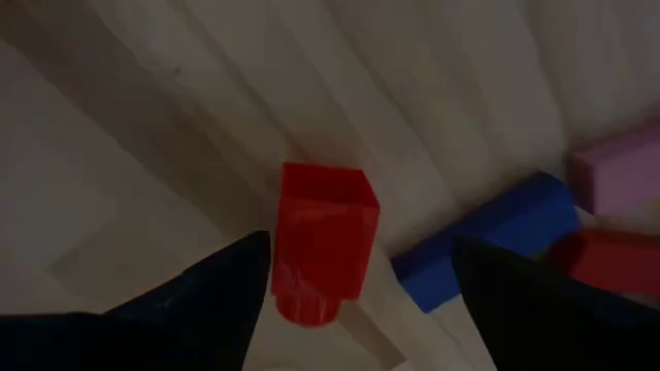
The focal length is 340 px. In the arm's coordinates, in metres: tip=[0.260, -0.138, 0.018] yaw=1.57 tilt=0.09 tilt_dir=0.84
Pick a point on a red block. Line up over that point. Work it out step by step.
Red block: pixel (328, 202)
Where the gripper would land: (366, 245)
Offset right in the picture ≈ -0.012 m
Offset up in the picture ≈ 0.016 m
Picture right, in the arm's axes = (cos(yaw), sin(yaw)) = (cos(1.57), sin(1.57)) = (0.001, 1.000)
Picture up, in the arm's axes = (-sin(yaw), cos(yaw)) = (-1.000, 0.001)
Move = offset right * picture right + offset up * picture up = -0.012 * (0.001, 1.000) + 0.016 * (-1.000, 0.001) = (-0.016, -0.012) m
Target = tip + move = (0.260, -0.138) + (-0.016, -0.012) = (0.244, -0.150) m
Length of the move = sqrt((-0.016)^2 + (-0.012)^2) = 0.02000 m
Lined up before the move (within 0.02 m)? 0.02000 >= 0.02, so no
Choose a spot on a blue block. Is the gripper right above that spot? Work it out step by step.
Blue block: pixel (523, 220)
Where the gripper would land: (366, 245)
Offset right in the picture ≈ 0.068 m
Offset up in the picture ≈ -0.005 m (measured parallel to the ground, though from here the point appears above the landing spot)
Picture right, in the arm's axes = (cos(yaw), sin(yaw)) = (cos(1.57), sin(1.57)) = (0.001, 1.000)
Picture up, in the arm's axes = (-sin(yaw), cos(yaw)) = (-1.000, 0.001)
Move = offset right * picture right + offset up * picture up = 0.068 * (0.001, 1.000) + (-0.005) * (-1.000, 0.001) = (0.005, 0.068) m
Target = tip + move = (0.260, -0.138) + (0.005, 0.068) = (0.265, -0.070) m
Length of the move = sqrt(0.005^2 + 0.068^2) = 0.068 m
Lined up (within 0.02 m)? 0.068 >= 0.02, so no
